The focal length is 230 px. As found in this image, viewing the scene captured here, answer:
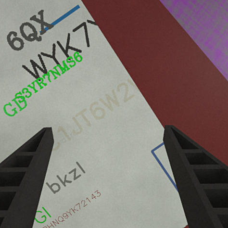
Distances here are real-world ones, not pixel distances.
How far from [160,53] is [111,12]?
0.045 m

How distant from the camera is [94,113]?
0.154 metres

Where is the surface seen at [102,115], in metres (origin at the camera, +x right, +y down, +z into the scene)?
(-0.008, 0.001, 0.155)

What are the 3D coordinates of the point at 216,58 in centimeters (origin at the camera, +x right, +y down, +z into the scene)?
(7.6, -4.1, 17.2)

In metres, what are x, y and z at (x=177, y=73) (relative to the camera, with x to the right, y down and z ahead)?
(0.046, -0.030, 0.169)

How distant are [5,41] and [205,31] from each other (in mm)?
138

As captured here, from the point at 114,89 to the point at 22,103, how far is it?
62 mm

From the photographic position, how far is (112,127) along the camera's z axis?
0.158m

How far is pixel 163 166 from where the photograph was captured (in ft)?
0.549

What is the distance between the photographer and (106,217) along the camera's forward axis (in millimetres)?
168

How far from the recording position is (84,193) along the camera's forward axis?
6.39 inches

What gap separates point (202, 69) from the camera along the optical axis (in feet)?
0.562

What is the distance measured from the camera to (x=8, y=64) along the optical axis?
0.142m

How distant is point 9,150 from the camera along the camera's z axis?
15.0 cm

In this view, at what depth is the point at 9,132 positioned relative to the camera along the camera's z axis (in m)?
0.149
